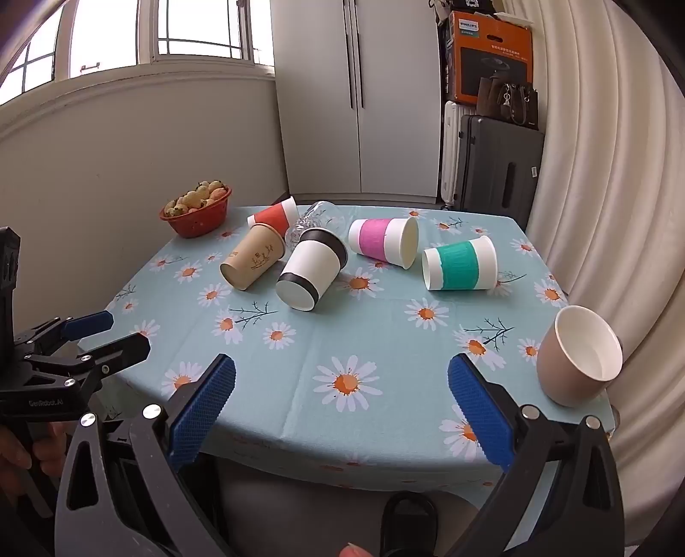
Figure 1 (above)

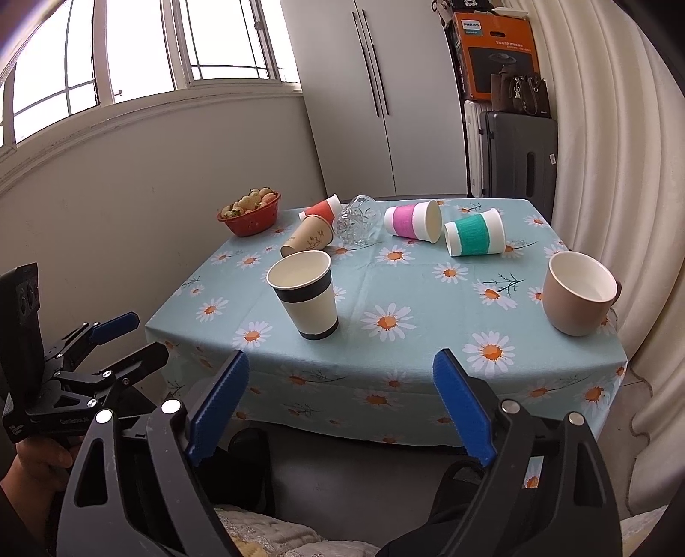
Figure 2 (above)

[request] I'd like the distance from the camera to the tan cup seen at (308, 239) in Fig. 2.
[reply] Roughly 45.6cm from the viewpoint.
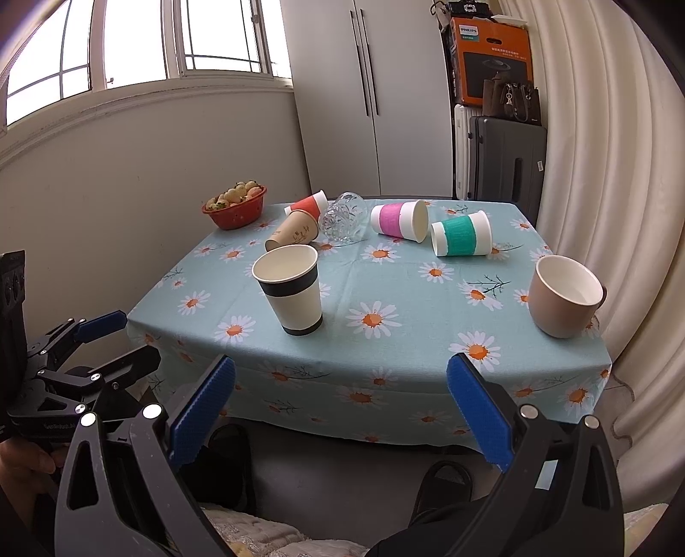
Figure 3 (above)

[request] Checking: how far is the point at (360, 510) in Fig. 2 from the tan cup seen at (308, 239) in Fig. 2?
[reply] Just about 59.0cm.
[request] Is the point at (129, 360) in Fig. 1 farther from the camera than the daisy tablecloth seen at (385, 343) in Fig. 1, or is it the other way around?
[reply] I think the daisy tablecloth seen at (385, 343) in Fig. 1.
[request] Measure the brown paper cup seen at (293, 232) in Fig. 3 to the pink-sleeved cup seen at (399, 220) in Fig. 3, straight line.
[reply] My estimate is 18.4cm.
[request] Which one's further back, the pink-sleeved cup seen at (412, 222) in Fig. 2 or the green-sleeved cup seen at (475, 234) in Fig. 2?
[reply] the pink-sleeved cup
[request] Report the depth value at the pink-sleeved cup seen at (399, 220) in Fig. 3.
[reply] Looks like 43.5cm.
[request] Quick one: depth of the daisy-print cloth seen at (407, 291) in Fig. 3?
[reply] Estimated at 35.4cm.
